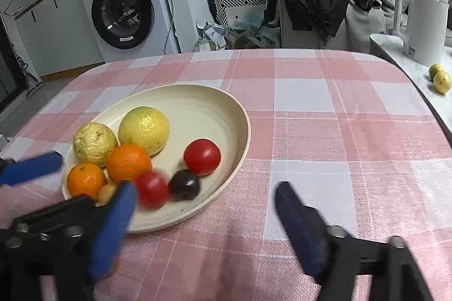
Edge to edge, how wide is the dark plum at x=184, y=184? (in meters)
Around 0.026 m.
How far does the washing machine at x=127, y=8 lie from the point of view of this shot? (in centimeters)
Around 140.0 cm.
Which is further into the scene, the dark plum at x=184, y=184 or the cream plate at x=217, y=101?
The cream plate.
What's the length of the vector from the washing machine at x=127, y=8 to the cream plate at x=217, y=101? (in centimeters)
Around 150.3 cm.
